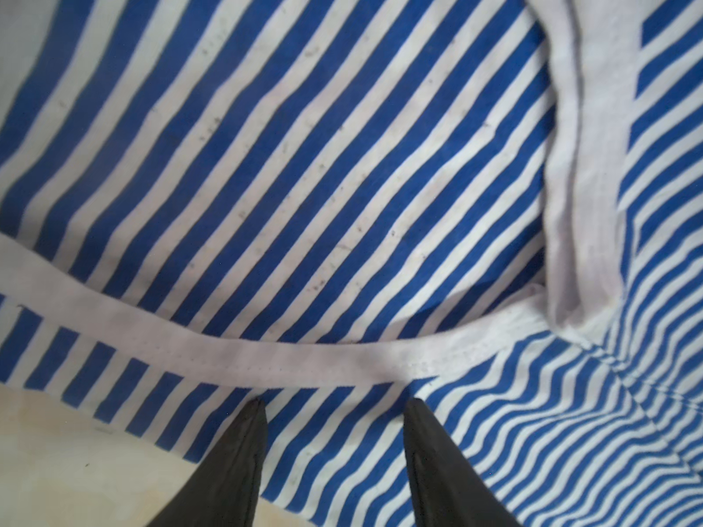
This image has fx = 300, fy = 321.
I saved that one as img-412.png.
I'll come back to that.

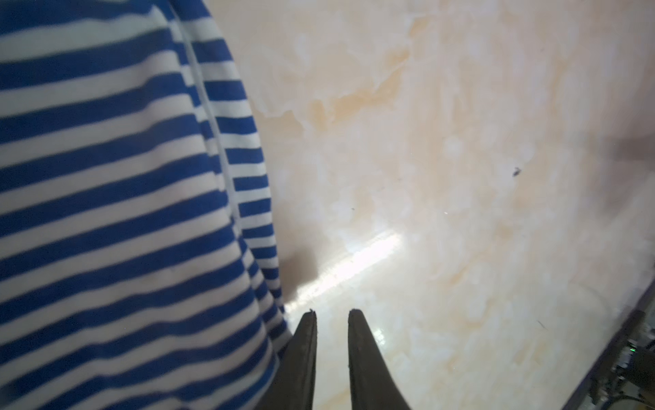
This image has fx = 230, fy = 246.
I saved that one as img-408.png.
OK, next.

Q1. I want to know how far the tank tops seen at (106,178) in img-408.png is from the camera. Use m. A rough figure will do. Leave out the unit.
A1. 0.06

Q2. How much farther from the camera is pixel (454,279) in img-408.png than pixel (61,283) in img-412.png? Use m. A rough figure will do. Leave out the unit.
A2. 0.08

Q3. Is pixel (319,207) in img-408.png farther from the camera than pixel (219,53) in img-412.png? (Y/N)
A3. Y

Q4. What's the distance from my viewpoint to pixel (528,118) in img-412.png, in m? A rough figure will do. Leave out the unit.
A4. 0.08

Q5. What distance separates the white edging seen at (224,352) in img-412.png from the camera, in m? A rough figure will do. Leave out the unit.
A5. 0.09

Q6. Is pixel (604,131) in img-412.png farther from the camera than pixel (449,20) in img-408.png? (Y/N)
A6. N

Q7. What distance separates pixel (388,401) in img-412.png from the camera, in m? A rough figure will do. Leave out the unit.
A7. 0.10

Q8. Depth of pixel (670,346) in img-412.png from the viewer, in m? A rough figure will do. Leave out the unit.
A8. 0.11

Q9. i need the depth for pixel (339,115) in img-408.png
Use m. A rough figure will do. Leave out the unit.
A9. 0.10

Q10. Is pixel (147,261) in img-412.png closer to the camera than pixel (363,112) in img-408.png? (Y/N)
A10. Y

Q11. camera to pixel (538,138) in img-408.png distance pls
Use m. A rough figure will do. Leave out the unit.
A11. 0.17

